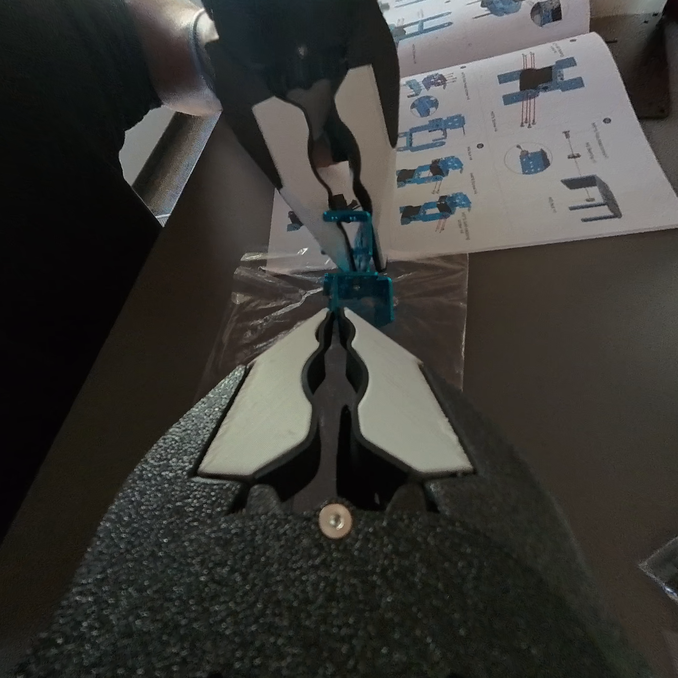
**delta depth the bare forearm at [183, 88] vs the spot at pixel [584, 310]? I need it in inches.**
3.6 in.

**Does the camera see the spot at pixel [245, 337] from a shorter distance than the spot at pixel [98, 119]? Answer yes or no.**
Yes.

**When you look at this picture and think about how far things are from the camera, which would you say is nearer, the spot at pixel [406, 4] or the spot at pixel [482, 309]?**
The spot at pixel [482, 309].

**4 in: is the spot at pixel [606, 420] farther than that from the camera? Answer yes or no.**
Yes.

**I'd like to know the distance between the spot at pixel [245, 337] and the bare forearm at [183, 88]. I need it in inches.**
9.8 in.

